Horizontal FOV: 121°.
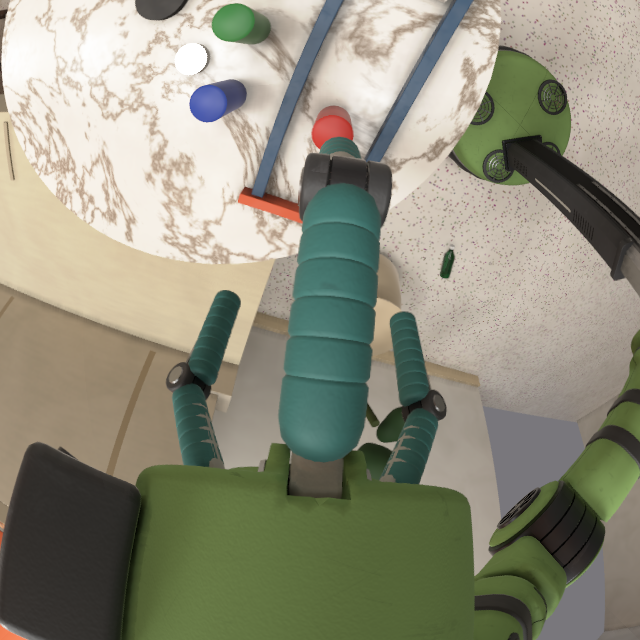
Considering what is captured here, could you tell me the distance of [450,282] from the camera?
1.62m

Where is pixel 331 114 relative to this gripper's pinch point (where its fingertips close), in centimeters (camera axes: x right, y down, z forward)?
(1.4, -24.9, 20.3)

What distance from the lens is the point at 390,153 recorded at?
45.0cm

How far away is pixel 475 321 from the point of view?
1848mm

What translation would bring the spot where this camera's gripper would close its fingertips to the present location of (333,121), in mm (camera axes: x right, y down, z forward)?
(17, -236, 203)

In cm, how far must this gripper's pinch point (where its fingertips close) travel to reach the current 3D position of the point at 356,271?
8.7

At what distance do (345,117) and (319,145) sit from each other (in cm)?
5.5

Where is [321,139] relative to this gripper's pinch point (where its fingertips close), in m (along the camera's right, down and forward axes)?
(0.001, -0.219, 0.223)

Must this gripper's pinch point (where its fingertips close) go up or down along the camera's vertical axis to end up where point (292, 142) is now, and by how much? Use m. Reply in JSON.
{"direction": "up", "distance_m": 0.278}

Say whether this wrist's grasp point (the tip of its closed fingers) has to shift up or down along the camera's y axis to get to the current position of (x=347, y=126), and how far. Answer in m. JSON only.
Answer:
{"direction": "up", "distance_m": 0.231}

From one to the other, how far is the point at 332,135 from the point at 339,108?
8.5cm

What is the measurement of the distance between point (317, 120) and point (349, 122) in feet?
0.14

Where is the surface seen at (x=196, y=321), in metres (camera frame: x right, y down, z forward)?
(-0.419, 0.005, 0.969)

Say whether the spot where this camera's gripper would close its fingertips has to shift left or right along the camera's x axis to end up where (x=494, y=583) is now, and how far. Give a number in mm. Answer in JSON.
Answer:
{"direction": "right", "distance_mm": 105}

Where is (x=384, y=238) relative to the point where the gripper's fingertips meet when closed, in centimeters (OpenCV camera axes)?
(31.9, -38.4, 131.2)

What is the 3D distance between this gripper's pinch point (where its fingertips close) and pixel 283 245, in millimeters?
505

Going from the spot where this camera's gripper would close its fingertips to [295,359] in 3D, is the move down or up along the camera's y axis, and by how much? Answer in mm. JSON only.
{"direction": "down", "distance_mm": 26}

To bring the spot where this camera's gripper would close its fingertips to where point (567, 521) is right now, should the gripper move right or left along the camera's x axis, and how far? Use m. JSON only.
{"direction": "right", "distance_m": 0.185}

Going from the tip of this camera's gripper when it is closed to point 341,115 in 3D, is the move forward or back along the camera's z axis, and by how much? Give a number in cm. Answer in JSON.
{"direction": "forward", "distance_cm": 20.9}

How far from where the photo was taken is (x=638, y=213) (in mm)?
1024
